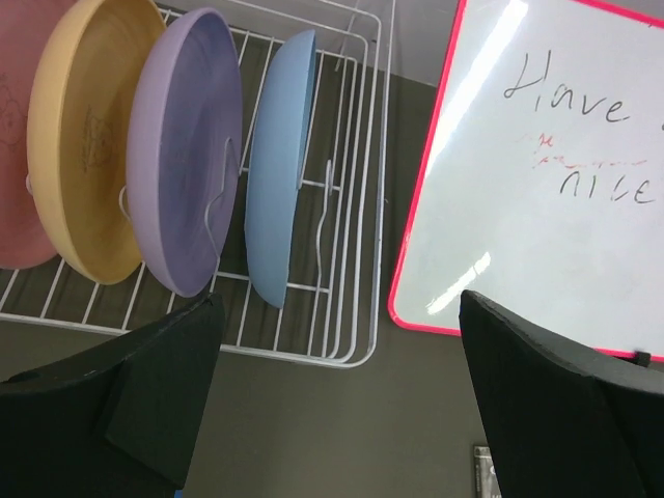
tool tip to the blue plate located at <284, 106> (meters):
0.128
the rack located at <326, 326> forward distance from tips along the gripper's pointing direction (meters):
0.103
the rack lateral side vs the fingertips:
left
